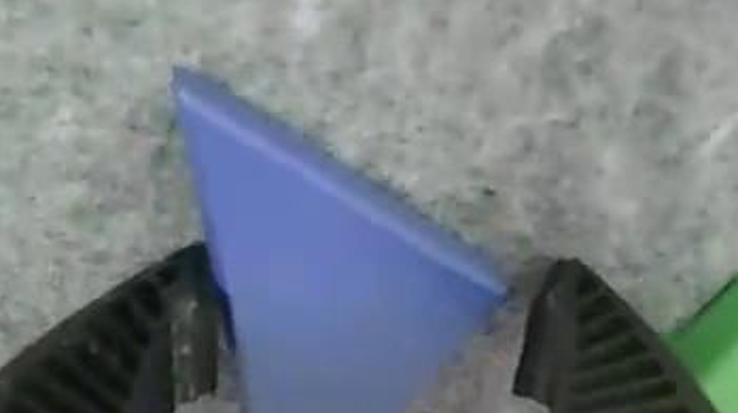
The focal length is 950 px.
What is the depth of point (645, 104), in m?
0.111
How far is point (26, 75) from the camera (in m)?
0.106
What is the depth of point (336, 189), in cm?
10.6
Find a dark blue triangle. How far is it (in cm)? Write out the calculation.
Location: (323, 280)
Endpoints: (223, 304), (475, 247)
Apparent size = √((475 − 223)² + (304 − 247)²) = 258 px
Physical size ≈ 3.1 cm
Distance from the camera = focal length × physical size / apparent size = 950 × 3.1 / 258 = 11.4 cm
